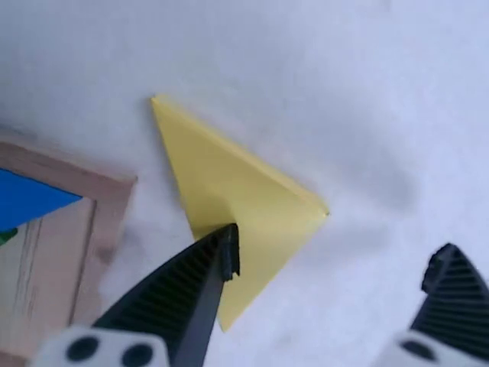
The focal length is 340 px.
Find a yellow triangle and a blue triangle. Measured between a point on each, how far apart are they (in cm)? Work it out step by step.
Yellow triangle: at (226, 186), depth ~ 11.0 cm
Blue triangle: at (27, 199), depth ~ 11.0 cm
Difference across the image ~ 6.3 cm
Depth difference = 11.0 - 11.0 = 0.0 cm
Distance = sqrt(difference across the image**2 + depth difference**2) = sqrt(6.3**2 + 0.0**2) = 6.3 cm
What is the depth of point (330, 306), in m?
0.136
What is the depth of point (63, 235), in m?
0.123
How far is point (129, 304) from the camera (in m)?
0.087
